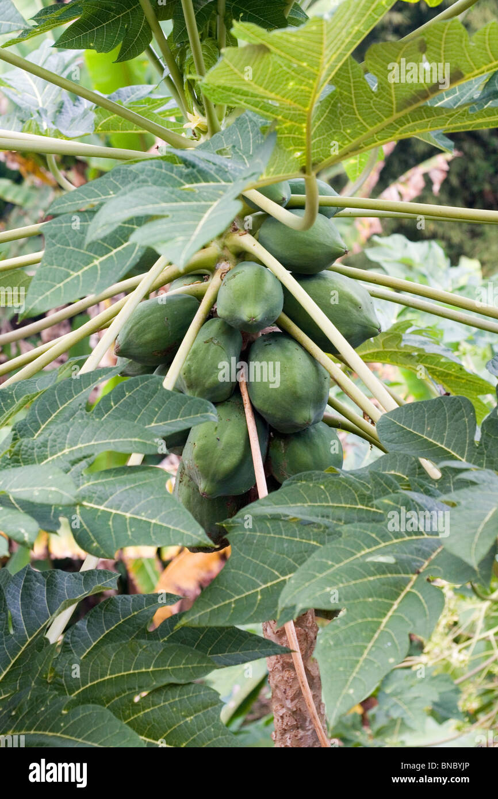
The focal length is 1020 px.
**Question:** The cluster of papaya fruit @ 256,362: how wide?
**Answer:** 0.32m

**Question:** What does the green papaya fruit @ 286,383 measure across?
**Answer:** 0.12m

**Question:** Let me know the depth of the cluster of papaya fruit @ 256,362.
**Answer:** 1.56m

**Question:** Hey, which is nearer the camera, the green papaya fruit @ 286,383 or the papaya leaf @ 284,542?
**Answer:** The papaya leaf

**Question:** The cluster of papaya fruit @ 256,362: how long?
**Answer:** 0.55m

